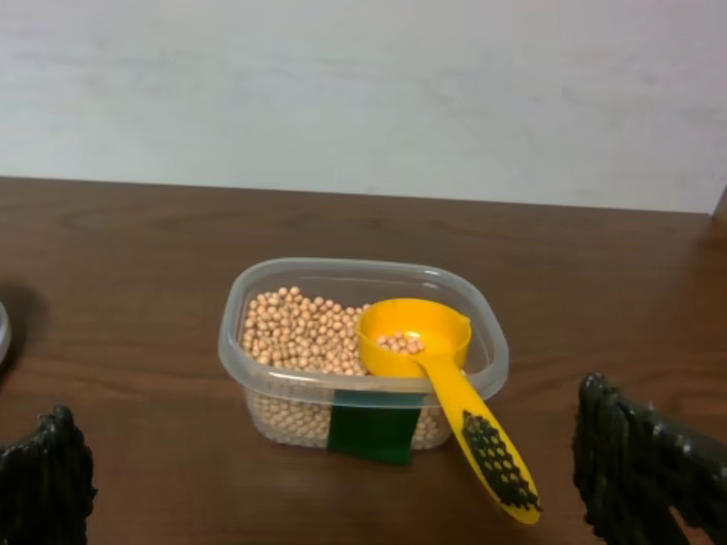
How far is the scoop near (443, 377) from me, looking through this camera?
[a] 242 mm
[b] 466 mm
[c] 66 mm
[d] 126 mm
a
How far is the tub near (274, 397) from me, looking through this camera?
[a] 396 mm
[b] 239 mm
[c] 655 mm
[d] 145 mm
b
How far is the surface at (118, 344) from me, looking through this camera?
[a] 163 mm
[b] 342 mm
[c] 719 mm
b
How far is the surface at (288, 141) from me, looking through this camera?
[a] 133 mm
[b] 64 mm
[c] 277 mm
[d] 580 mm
d
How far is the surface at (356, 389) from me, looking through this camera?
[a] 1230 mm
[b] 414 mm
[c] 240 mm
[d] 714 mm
c
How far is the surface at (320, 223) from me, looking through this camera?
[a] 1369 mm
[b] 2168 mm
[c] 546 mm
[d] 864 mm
c
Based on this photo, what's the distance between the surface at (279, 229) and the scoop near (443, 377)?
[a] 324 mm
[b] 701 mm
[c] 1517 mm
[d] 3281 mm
a
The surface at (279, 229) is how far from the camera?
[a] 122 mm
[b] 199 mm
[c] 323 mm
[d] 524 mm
d
